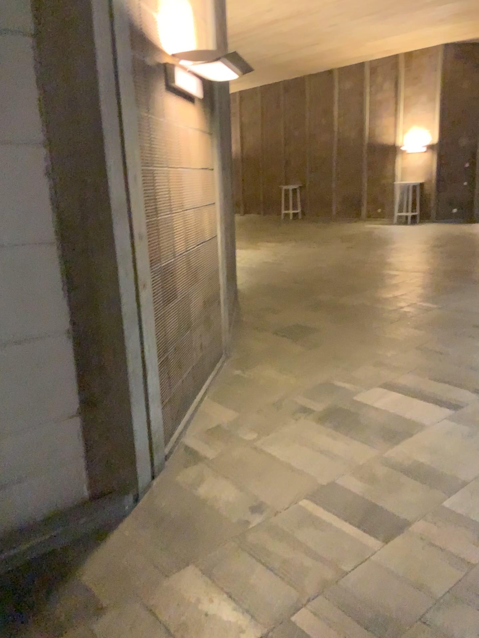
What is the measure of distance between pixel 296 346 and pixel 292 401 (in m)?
1.17

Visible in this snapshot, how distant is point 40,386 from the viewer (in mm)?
2326

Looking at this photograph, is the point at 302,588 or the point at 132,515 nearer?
the point at 302,588

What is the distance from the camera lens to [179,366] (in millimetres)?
3236

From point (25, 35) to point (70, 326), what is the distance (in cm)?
118

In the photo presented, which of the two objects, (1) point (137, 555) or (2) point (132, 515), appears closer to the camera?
(1) point (137, 555)

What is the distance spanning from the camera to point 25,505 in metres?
2.37

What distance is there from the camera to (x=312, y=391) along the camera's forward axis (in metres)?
3.80

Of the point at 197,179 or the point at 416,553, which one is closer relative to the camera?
the point at 416,553

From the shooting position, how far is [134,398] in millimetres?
2480

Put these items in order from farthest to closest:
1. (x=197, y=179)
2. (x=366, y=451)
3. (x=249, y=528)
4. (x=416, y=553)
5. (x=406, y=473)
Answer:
(x=197, y=179)
(x=366, y=451)
(x=406, y=473)
(x=249, y=528)
(x=416, y=553)

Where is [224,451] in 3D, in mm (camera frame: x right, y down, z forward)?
(-79, 787, 2998)

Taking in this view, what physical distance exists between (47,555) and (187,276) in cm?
179

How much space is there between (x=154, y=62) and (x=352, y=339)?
3.05 meters

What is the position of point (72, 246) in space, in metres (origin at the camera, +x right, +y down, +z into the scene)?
(-0.71, -0.28, 2.28)

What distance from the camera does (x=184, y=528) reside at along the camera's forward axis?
2.33m

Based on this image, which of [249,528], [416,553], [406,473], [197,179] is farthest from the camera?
[197,179]

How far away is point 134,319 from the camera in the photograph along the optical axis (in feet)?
8.11

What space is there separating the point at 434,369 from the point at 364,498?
1941 mm

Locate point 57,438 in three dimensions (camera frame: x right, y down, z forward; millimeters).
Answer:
(-826, 578, 2420)

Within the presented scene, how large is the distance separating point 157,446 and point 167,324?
26.4 inches

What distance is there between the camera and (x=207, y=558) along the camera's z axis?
7.02 feet

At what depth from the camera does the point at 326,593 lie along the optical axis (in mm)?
1939
